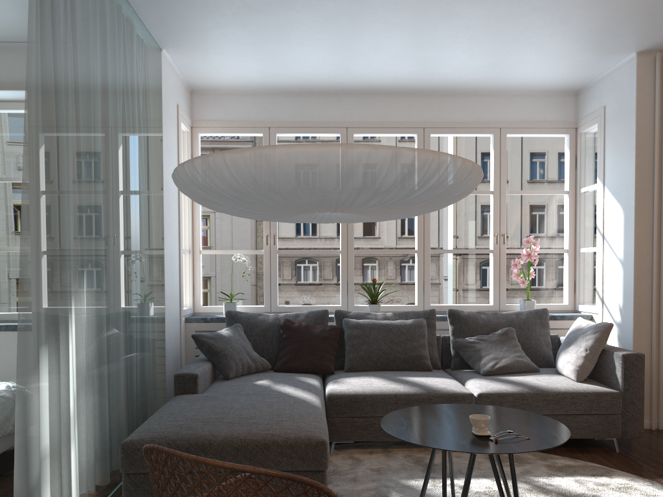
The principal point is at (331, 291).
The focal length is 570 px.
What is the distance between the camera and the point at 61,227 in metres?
2.47

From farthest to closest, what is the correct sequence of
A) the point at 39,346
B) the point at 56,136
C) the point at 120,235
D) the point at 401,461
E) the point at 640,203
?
the point at 640,203, the point at 401,461, the point at 120,235, the point at 56,136, the point at 39,346

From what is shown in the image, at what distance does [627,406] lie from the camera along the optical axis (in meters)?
3.70

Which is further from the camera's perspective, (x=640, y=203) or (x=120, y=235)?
(x=640, y=203)

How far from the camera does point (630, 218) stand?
4.29 m

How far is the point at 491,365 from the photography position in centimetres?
412

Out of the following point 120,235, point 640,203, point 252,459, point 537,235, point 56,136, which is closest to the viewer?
point 56,136

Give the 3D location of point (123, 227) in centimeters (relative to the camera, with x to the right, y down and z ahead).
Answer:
(-119, -37, 327)

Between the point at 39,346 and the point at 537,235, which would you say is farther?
the point at 537,235

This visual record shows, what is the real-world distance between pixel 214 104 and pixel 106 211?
2.41m

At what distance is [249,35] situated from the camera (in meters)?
3.88

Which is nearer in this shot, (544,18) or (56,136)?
(56,136)

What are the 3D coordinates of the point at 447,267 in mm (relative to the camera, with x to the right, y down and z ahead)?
(11497, -2384, 56958)

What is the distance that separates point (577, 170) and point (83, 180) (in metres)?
4.22

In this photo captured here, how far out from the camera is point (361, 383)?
3859 mm

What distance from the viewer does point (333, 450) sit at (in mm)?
3689

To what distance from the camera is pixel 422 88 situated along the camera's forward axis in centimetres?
500

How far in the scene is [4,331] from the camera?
202 centimetres

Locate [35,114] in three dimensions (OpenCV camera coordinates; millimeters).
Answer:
(-1162, -697, 2251)

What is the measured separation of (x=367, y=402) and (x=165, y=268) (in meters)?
1.77

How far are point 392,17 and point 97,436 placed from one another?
9.85ft

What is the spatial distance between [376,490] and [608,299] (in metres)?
2.72

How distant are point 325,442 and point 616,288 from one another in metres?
3.00
